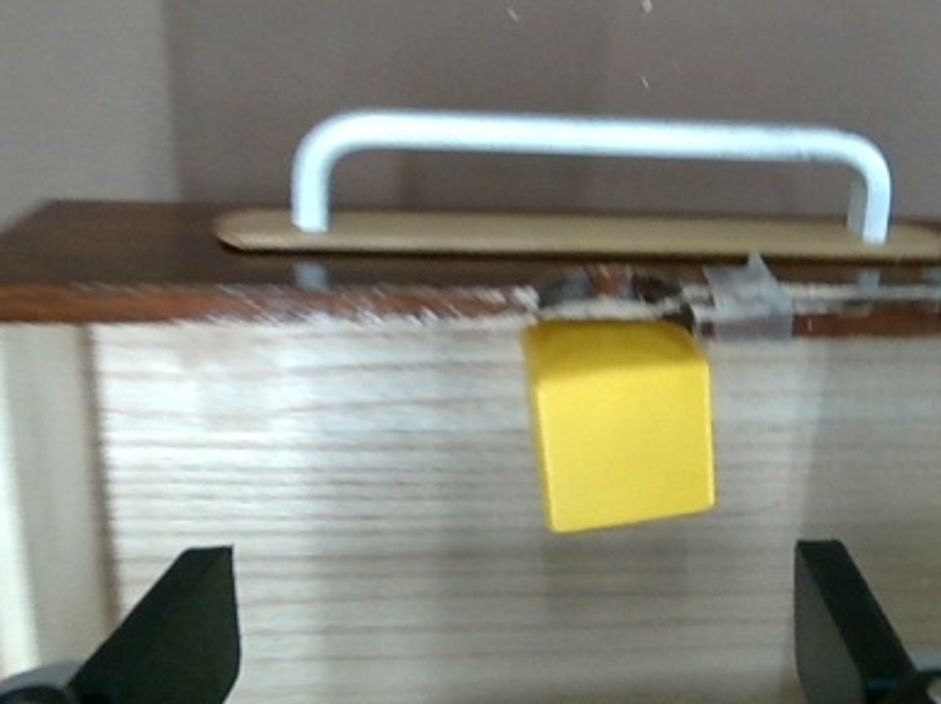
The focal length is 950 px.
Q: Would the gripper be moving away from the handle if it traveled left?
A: no
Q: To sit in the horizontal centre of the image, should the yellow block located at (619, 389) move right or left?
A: left
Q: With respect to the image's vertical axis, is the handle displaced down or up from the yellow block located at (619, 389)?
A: up
